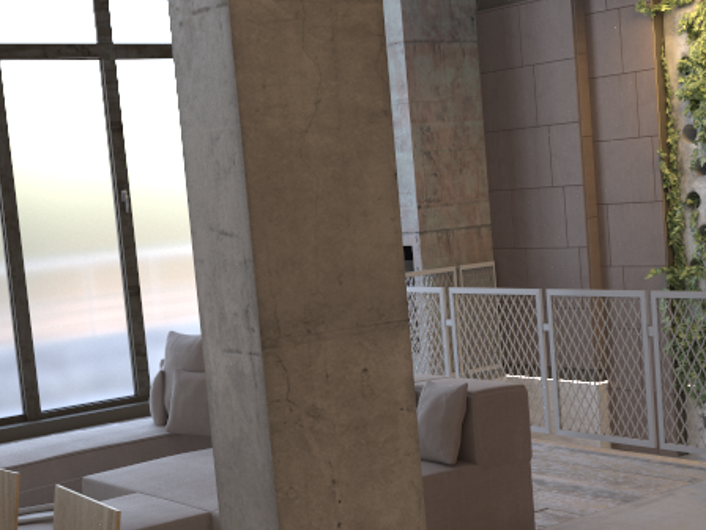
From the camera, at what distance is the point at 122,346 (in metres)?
11.6

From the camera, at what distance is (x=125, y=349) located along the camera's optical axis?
11.6m

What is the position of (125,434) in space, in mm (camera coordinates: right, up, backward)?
(-1289, -967, -7907)

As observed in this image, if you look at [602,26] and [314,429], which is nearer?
[314,429]

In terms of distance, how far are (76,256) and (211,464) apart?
16.5 ft

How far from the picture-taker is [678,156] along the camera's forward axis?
10.6 meters

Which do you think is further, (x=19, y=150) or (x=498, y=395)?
(x=19, y=150)

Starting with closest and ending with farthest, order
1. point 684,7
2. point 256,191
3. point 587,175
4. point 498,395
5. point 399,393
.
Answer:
point 256,191 → point 399,393 → point 498,395 → point 684,7 → point 587,175

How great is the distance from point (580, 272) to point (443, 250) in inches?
48.2

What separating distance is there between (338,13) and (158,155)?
799 centimetres

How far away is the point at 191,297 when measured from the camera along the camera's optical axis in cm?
1201

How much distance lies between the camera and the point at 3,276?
11.1 meters

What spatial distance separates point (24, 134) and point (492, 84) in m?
3.86

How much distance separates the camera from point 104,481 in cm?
667

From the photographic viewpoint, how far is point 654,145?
1057 centimetres

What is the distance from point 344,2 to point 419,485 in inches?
57.1

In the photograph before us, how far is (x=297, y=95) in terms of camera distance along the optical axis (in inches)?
155

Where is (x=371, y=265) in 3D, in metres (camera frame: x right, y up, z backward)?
(0.06, 0.00, -4.09)

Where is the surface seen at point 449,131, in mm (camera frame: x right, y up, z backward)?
(826, 1121, -11762)

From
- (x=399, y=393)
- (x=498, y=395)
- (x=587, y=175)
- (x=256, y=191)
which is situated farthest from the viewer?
(x=587, y=175)

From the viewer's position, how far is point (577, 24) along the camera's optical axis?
11.0 m

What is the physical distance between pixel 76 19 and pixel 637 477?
245 inches
